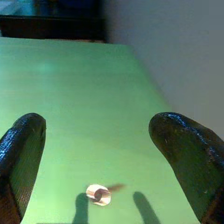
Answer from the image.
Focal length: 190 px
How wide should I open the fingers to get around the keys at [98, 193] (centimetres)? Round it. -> About 3 cm.
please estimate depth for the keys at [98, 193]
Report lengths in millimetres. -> 242 mm.
